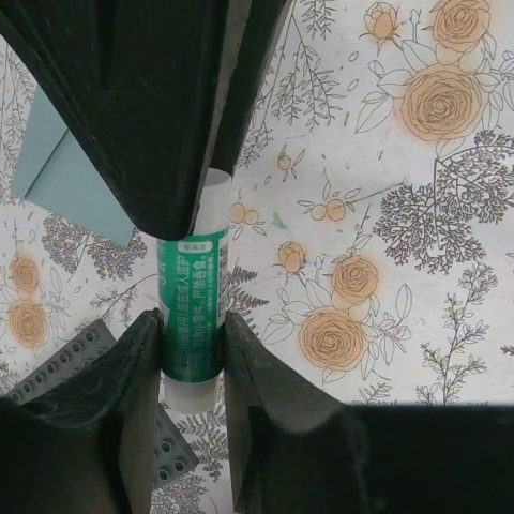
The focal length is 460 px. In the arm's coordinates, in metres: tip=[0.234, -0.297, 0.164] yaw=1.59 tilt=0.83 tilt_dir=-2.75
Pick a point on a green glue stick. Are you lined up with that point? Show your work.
Green glue stick: pixel (192, 259)
Where the gripper would land if it went straight down: (283, 266)
Gap right in the image ≈ 0.011 m, ignoring height (the point only appears left of the landing spot because of the viewpoint)
Gap up in the image ≈ 0.023 m
Image right, in the arm's axes = (cos(yaw), sin(yaw)) = (cos(1.59), sin(1.59)) = (-0.019, 1.000)
Image up, in the arm's axes = (-sin(yaw), cos(yaw)) = (-1.000, -0.019)
Move = gap right × image right + gap up × image up = 0.011 × (-0.019, 1.000) + 0.023 × (-1.000, -0.019) = (-0.023, 0.011) m
Goal = tip + move = (0.234, -0.297) + (-0.023, 0.011) = (0.211, -0.286) m
Distance to move = √((-0.023)² + 0.011²) = 0.025 m
Lined up (within 0.02 m)? 0.025 ≥ 0.02, so no
